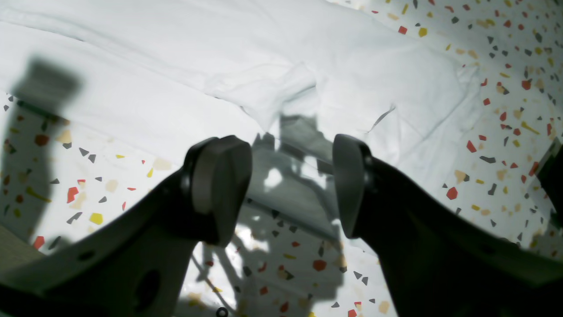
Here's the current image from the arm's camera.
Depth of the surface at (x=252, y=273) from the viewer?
~9.5 in
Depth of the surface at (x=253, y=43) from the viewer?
~10.9 in
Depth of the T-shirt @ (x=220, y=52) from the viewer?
~10.7 in
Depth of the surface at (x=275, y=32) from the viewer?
~11.0 in
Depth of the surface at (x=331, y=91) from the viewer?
~11.0 in
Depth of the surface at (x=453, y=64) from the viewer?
~11.5 in
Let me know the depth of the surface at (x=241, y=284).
~9.4 in
